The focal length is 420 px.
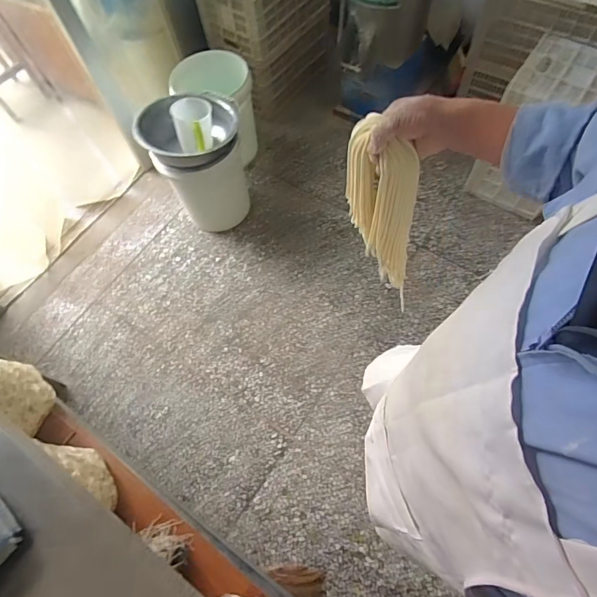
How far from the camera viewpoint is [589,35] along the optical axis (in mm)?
1406

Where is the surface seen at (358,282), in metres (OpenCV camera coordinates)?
(0.229, -0.062, 1.597)

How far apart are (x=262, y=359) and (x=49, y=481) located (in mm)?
871

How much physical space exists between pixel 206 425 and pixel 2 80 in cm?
203.4

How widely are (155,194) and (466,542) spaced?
1.855m

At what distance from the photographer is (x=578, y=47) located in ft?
4.522

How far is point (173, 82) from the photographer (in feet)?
5.513

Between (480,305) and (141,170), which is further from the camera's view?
(141,170)

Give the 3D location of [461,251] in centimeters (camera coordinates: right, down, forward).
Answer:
(63.8, -18.5, 163.5)

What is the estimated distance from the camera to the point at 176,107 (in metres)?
1.326

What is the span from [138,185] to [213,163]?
0.641m

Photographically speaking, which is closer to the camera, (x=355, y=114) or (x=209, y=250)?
(x=209, y=250)

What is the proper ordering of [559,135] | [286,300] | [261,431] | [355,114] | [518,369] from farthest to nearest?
[355,114] > [286,300] > [261,431] > [559,135] > [518,369]

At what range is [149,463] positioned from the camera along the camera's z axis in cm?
134.7

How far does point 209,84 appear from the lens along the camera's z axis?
1.809 m

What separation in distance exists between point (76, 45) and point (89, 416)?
4.350 feet

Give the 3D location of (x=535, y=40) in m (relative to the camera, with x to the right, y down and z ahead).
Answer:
(0.883, -0.963, 1.559)

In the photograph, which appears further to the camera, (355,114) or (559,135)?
(355,114)

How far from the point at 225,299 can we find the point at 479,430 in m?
1.390

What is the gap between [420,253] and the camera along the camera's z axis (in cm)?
164.6

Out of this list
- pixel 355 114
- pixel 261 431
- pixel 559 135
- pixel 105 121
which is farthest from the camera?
pixel 355 114

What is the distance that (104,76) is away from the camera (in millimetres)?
1679

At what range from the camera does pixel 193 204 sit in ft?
5.153
